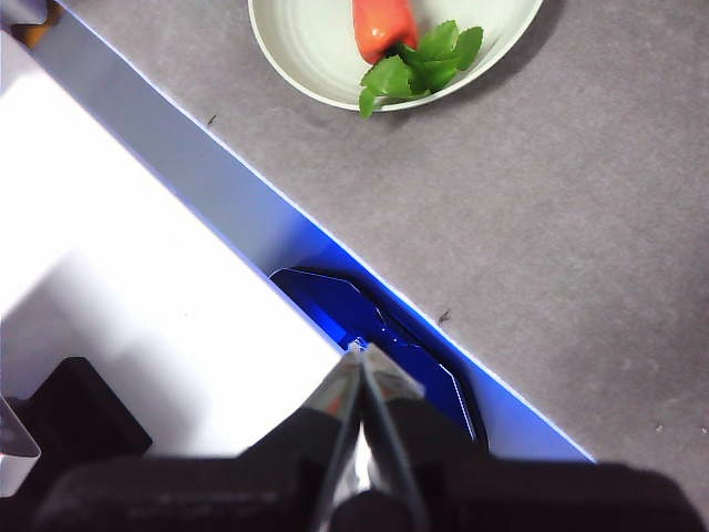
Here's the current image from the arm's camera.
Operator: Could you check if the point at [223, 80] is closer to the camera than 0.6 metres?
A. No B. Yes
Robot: B. Yes
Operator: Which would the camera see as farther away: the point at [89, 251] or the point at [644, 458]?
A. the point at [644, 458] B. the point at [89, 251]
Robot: B. the point at [89, 251]
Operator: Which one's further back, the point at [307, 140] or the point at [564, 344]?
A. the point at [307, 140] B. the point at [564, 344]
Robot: A. the point at [307, 140]
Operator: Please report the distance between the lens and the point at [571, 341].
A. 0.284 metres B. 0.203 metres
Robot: A. 0.284 metres
